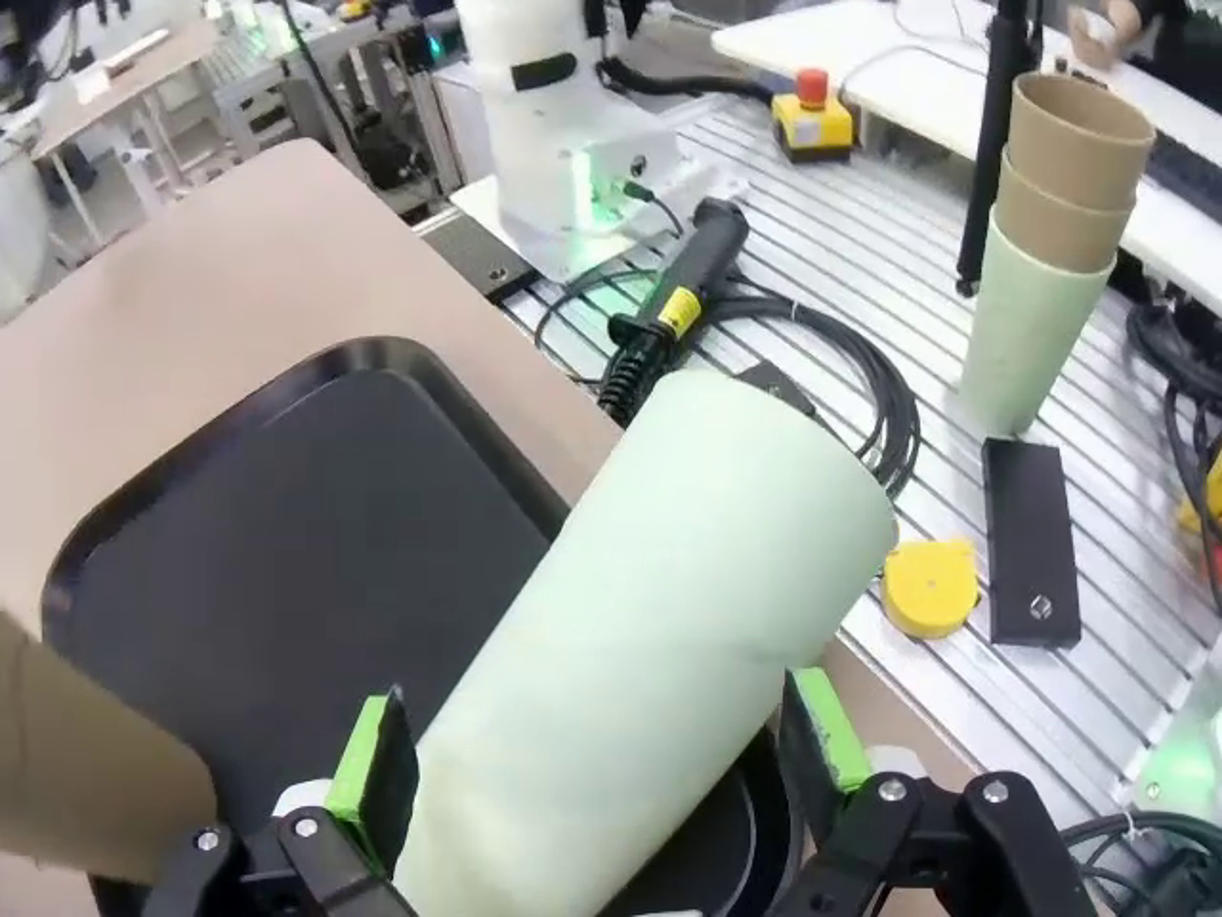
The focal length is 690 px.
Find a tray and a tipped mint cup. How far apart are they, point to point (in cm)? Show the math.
Tray: pixel (231, 574), depth ~ 27.9 cm
Tipped mint cup: pixel (669, 574), depth ~ 15.5 cm
Offset in the image plane ~ 18.5 cm
Depth offset = 27.9 - 15.5 = 12.4 cm
Straight-line distance = sqrt(offset in the image plane**2 + depth offset**2) = sqrt(18.5**2 + 12.4**2) = 22.3 cm
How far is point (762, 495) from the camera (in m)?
0.156
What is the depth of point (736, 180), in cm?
65.8
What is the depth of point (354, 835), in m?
0.094
